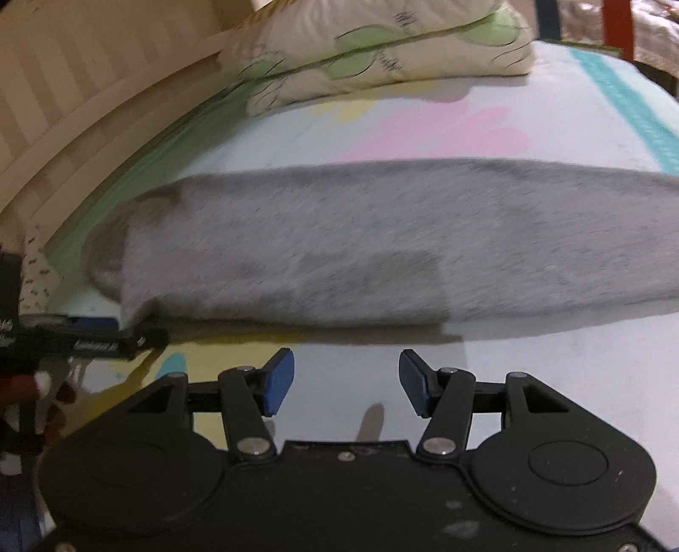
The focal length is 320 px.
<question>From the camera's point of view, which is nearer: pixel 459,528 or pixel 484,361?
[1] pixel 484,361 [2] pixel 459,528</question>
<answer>[2]</answer>
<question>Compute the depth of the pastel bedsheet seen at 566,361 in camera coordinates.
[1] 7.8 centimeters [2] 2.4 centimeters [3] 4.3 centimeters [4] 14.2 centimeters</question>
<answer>[4]</answer>
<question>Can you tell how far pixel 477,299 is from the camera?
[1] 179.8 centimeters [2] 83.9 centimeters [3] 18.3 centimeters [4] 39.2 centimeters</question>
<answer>[3]</answer>
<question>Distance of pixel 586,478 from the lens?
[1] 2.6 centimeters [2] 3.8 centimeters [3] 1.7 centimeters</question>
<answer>[2]</answer>
